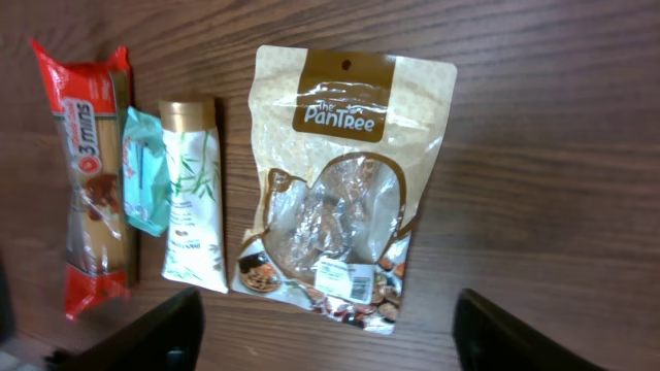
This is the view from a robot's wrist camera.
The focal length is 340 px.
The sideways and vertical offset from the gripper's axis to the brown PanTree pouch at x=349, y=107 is 1.5 cm right and 1.9 cm up.
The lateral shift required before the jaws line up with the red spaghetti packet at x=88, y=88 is 23.3 cm left.
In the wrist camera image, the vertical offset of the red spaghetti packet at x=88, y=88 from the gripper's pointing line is 2.3 cm up.
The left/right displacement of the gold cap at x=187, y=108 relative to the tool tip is 12.1 cm left.
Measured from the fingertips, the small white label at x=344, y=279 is 19.3 cm away.
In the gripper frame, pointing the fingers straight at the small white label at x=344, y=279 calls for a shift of 1.4 cm right and 11.9 cm down.
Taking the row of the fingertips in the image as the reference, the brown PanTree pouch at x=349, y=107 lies above it.
